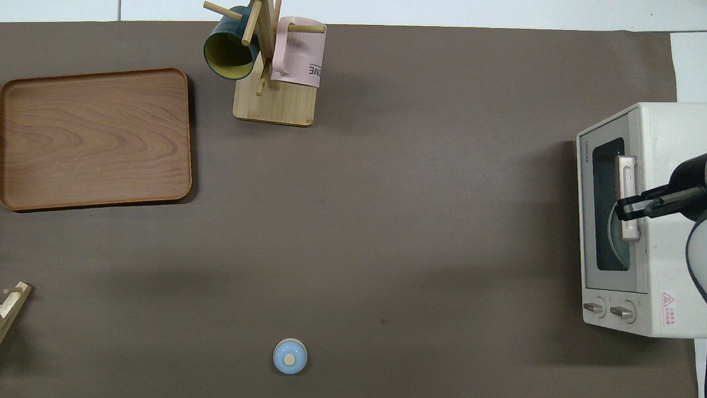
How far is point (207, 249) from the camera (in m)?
0.849
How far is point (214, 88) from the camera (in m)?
0.879
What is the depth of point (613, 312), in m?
0.725
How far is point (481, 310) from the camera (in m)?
0.841
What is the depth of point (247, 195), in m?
0.859
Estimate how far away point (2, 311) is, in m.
0.802
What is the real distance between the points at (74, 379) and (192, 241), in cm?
33.4
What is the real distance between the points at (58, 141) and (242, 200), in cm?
38.1
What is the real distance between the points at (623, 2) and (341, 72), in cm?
59.9
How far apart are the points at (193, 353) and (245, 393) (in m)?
0.124
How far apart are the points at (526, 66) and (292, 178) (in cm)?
52.4
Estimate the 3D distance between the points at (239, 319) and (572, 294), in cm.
64.5
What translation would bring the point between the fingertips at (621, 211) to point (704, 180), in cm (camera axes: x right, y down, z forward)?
-3.7, -2.7, -16.7
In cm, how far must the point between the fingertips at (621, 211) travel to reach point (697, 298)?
19.3
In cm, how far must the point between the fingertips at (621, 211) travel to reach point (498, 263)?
26.4
